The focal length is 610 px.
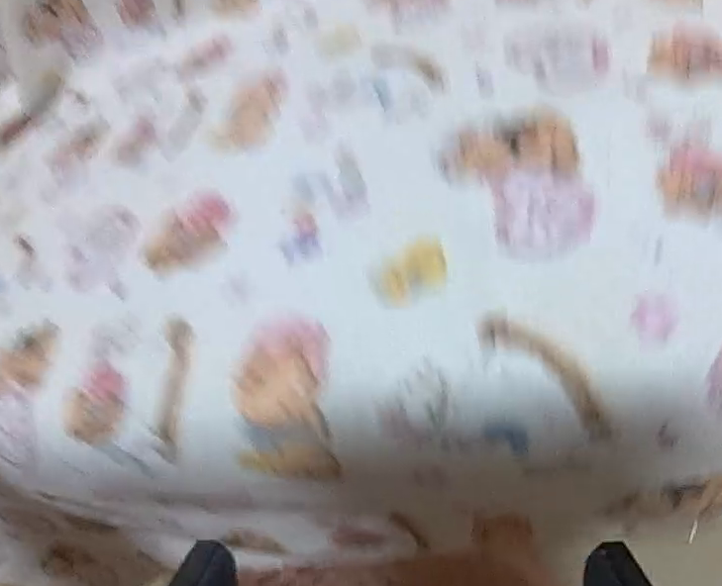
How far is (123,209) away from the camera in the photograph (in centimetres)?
21.1

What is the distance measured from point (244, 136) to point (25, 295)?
101 millimetres

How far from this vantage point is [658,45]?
16.9 centimetres

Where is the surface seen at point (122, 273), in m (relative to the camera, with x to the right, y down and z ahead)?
(-0.077, -0.008, 0.186)

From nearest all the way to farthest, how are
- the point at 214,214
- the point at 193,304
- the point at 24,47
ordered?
1. the point at 193,304
2. the point at 214,214
3. the point at 24,47

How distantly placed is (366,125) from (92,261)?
0.10 meters

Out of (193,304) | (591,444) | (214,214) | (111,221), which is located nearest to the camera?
(591,444)

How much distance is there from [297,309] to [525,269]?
55 mm

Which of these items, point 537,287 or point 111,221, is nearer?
point 537,287

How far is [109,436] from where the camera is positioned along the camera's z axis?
5.94 inches

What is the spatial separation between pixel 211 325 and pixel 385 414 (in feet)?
0.18

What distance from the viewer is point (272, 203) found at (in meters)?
0.18

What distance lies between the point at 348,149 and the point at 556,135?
6.2cm

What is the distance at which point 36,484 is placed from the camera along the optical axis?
0.584ft

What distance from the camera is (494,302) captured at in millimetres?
129

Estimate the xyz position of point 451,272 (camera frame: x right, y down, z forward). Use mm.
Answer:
(21, -5, 138)

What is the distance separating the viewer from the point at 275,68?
23.4cm

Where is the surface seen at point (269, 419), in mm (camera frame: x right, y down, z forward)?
(-21, 28, 135)

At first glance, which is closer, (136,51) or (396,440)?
(396,440)

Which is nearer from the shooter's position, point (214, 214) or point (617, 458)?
point (617, 458)

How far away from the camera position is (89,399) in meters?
0.16

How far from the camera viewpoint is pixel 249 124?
0.21m

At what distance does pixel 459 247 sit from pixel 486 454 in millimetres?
49
